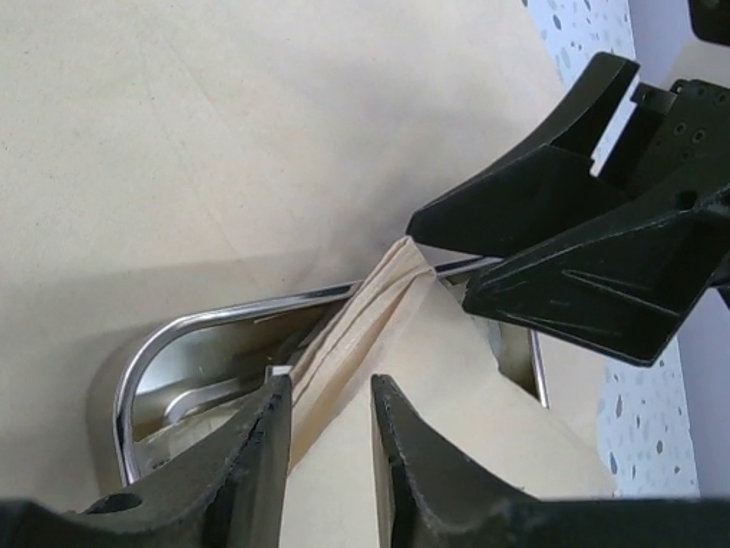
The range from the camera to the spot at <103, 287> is 192 mm.
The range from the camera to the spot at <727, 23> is 221 mm.
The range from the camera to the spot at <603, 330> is 214 mm.
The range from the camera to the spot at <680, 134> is 221 mm.
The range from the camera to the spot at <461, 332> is 250 mm.
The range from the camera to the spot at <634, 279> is 207 mm.
